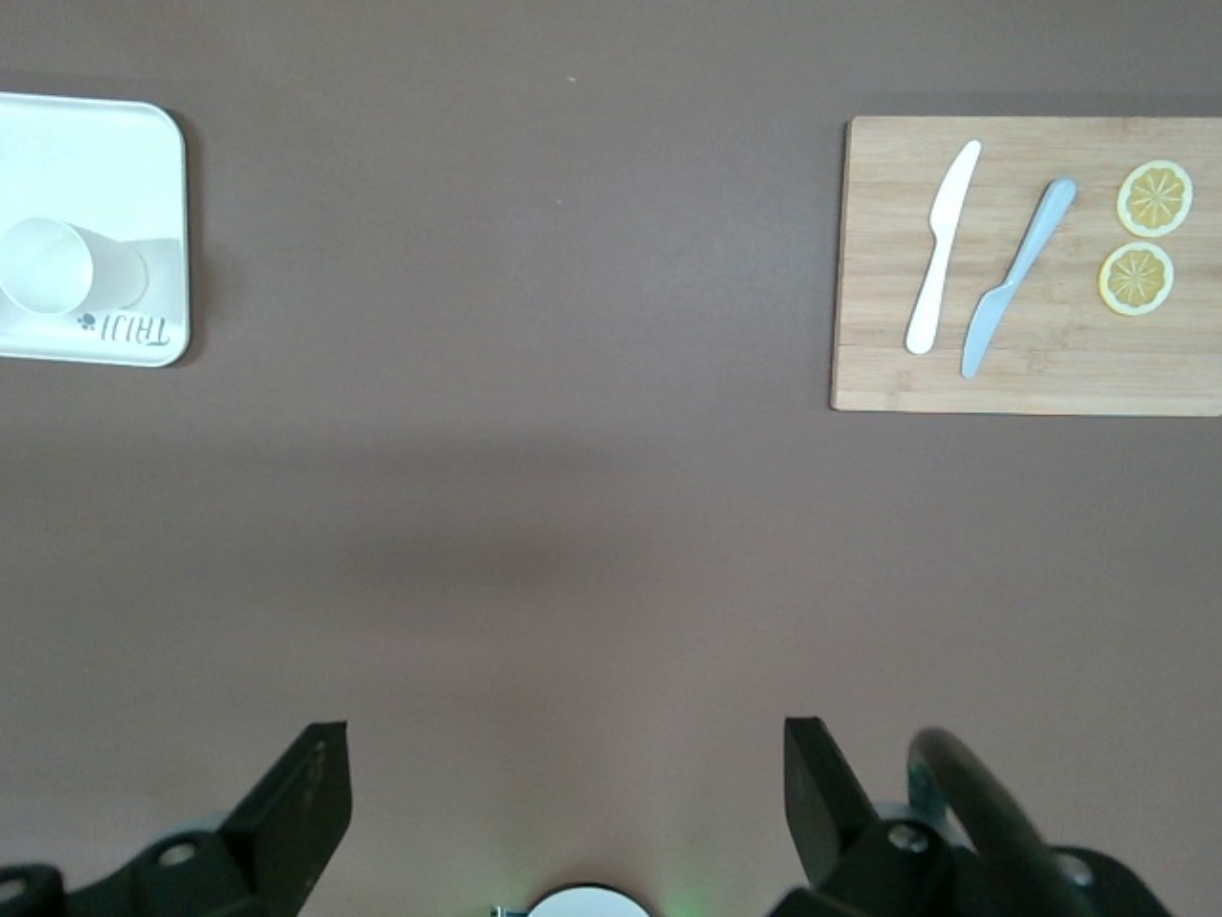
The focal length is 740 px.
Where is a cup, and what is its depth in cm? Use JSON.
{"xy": [62, 268], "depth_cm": 59.1}
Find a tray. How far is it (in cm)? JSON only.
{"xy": [96, 163], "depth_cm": 62.9}
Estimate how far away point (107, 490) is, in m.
0.68
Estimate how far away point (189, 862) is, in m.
0.10
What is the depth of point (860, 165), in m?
0.60
